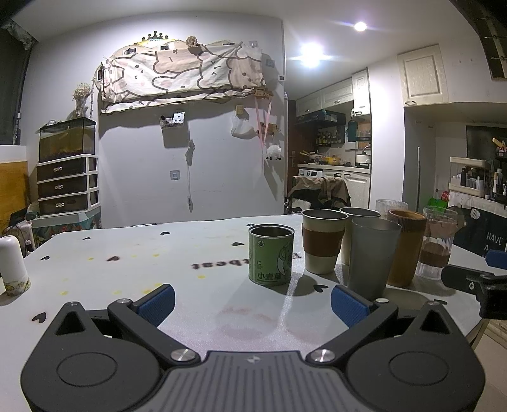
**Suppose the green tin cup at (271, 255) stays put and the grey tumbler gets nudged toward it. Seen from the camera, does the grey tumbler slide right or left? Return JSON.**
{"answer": "left"}

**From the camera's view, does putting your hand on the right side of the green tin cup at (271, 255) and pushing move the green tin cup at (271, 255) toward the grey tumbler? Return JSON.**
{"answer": "no"}

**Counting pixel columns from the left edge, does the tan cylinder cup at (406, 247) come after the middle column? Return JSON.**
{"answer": "yes"}

